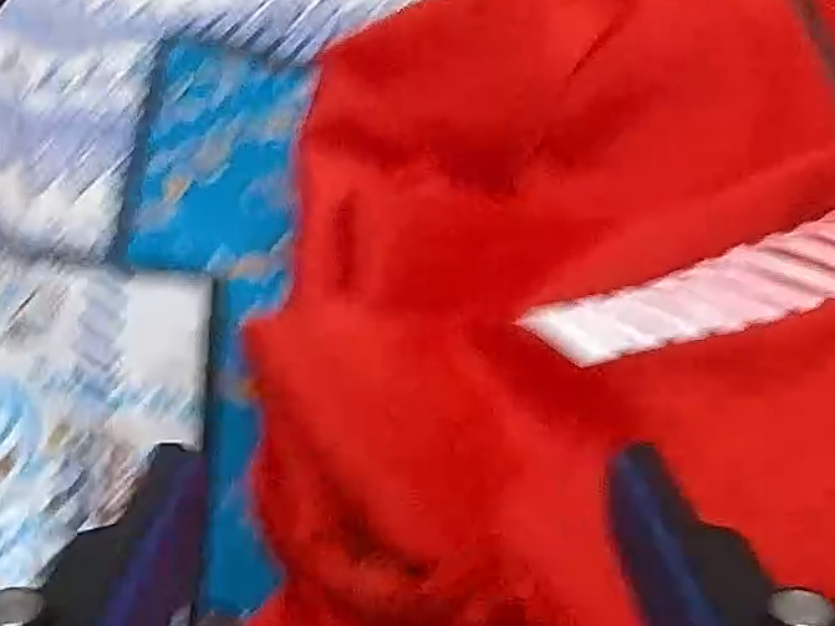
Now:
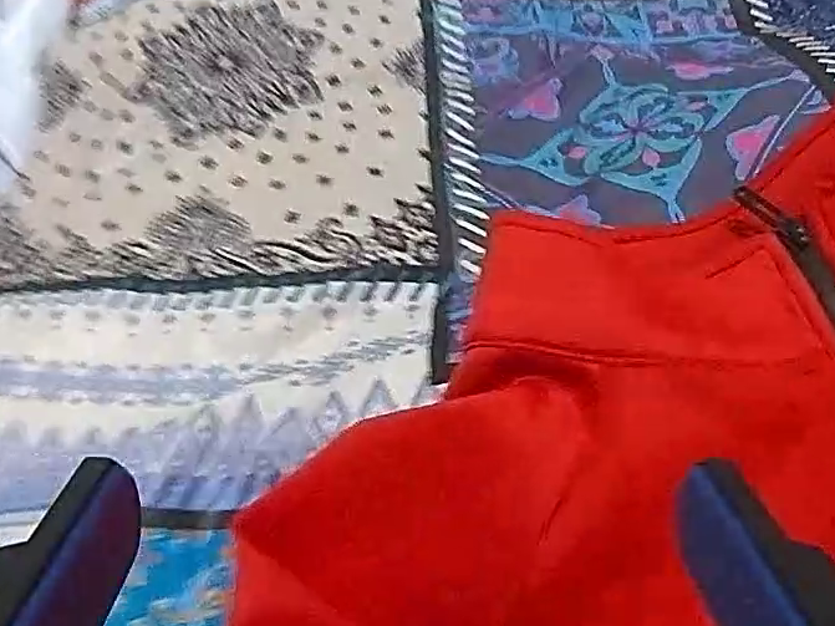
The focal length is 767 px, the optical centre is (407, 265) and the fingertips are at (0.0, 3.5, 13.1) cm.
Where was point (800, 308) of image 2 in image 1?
out of view
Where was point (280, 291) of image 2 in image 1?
out of view
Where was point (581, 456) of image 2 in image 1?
[604, 33]
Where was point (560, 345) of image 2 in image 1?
out of view
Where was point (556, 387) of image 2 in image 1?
out of view
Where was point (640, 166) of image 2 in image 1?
out of view
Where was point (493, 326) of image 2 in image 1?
out of view
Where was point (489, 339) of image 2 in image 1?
out of view
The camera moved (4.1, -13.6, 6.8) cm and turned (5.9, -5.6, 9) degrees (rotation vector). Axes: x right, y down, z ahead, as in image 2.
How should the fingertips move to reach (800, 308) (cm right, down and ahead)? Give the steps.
In image 1: out of view, so can't triangulate
Estimated depth ≈ 23.2 cm
Right of the camera ≈ 13.1 cm
Down from the camera ≈ 1.4 cm
Offset = (right, down, depth) - fingertips = (13.1, 1.4, 23.2) - (0.0, 3.5, 13.1) = (13.1, -2.1, 10.1) cm
Between the fingers? no
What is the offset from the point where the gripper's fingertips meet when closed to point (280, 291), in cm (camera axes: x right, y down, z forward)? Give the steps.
In image 1: out of view, so can't triangulate
Estimated depth ≈ 31.8 cm
Right of the camera = (x - centre x) * depth / focal length = (280 - 407) * 31.8 / 767 = -5.3 cm
Down from the camera = (y - centre y) * depth / focal length = (291 - 265) * 31.8 / 767 = 1.1 cm
Offset = (right, down, depth) - fingertips = (-5.3, 1.1, 31.8) - (0.0, 3.5, 13.1) = (-5.3, -2.4, 18.7) cm
Between the fingers? no
